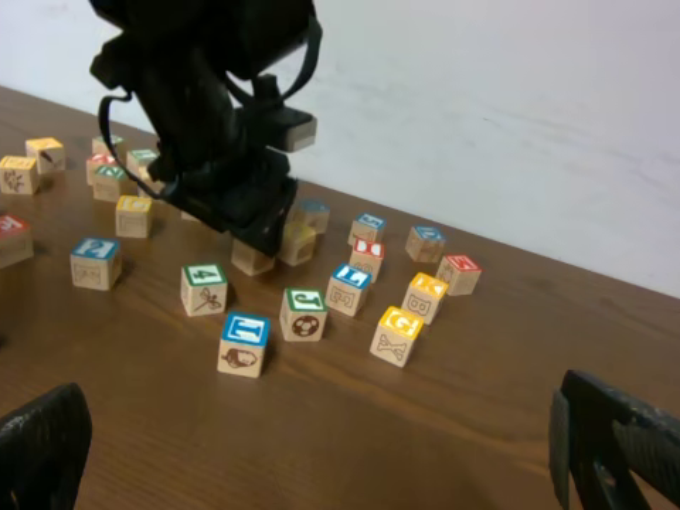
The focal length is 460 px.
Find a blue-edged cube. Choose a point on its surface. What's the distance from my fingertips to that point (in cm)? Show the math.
Where the fingertips would meet: pixel (313, 422), depth ≈ 9.5 cm
Blue-edged cube: pixel (244, 335), depth ≈ 31.5 cm
Ahead = object depth − fingertip depth = 31.5 − 9.5 = 22.0 cm
Right of the fingertips ≈ -4.8 cm
Down from the fingertips ≈ 2.1 cm
Distance = √(ahead² + right² + down²) = √(22.0² + (-4.8)² + 2.1²) = 22.6 cm
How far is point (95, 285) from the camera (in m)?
0.371
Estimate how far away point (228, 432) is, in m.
0.284
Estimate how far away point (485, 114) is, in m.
0.549
